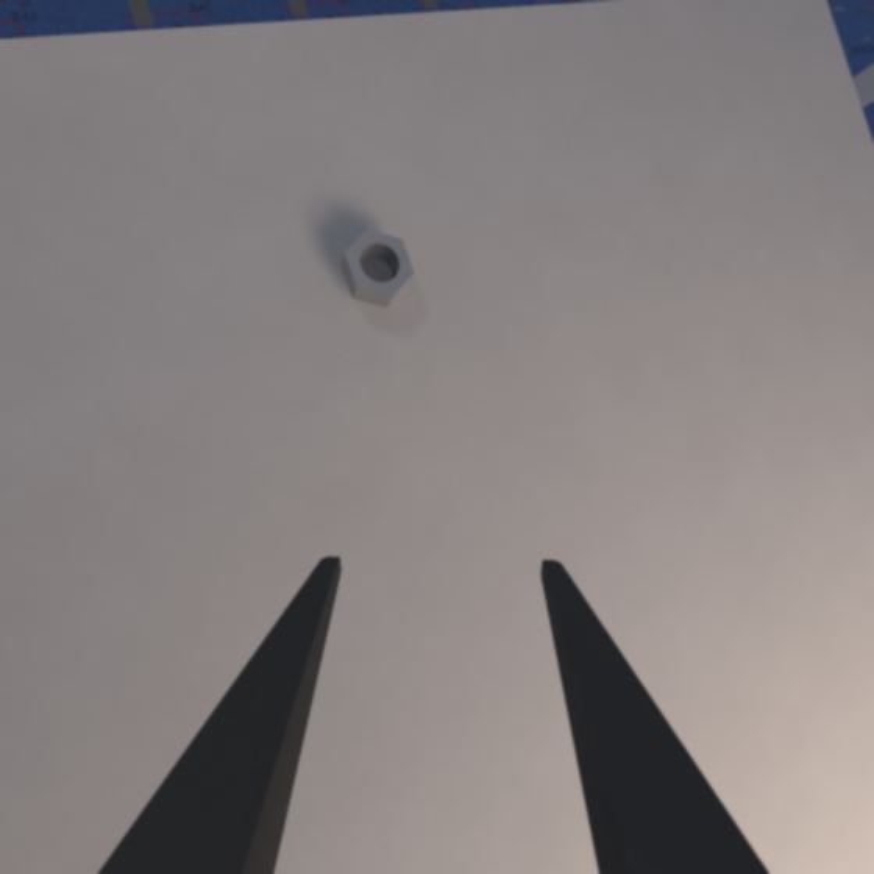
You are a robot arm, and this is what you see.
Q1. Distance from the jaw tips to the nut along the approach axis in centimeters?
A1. 23.4 cm

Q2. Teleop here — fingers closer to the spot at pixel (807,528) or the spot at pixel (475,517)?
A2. the spot at pixel (475,517)

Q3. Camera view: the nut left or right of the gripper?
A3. left

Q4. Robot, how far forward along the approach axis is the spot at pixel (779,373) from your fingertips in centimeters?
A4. 30.1 cm

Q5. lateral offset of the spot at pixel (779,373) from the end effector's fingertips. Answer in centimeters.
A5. right: 28.6 cm

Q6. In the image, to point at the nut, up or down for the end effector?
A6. up

